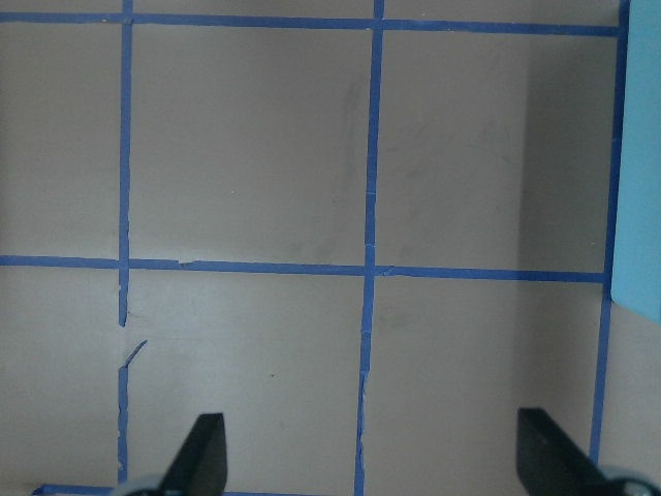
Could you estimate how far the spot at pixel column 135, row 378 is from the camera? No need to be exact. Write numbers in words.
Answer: forty-nine centimetres
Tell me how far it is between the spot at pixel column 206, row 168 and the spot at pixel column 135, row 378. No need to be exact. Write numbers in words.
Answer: twenty-three centimetres
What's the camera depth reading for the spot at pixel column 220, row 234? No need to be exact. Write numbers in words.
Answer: forty-eight centimetres
